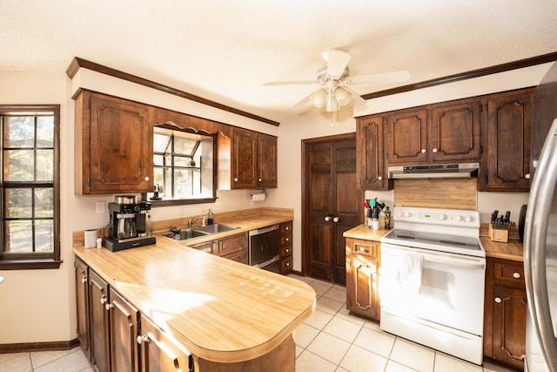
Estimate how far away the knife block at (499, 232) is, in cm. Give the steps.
Edge pixels: (488, 233), (508, 233)
True size ≈ 18.1 cm
Apparent size = 508 − 488 = 20 px
Focal length ≈ 230 px
Distance from the camera = focal length × true size / apparent size = 230 × 18.1 / 20 = 208.2 cm
